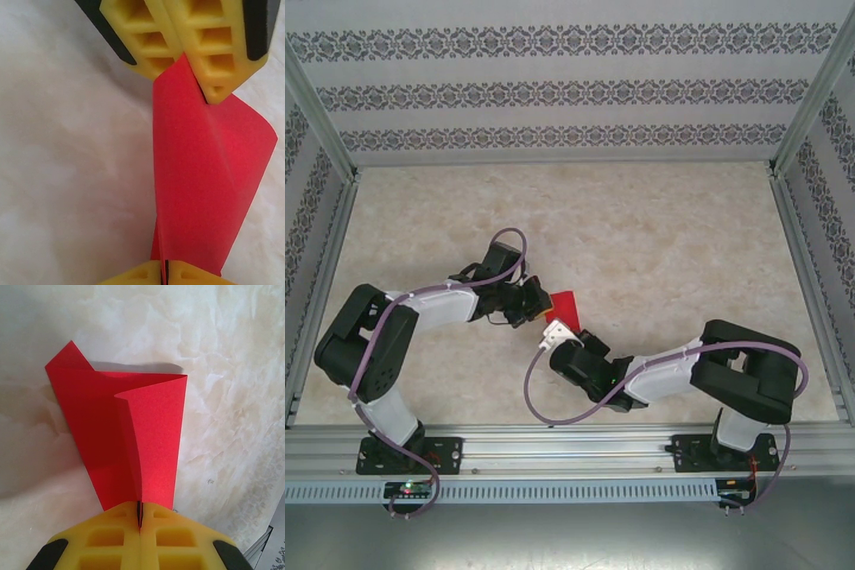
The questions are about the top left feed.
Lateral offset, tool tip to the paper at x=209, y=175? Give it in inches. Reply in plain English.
Centering the tool tip on the paper at x=209, y=175 calls for a sideways translation of 0.7 in to the right.
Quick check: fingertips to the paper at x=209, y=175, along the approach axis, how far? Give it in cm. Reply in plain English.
Depth-wise, along the approach, the paper at x=209, y=175 lies in front of the fingers by 2.9 cm.
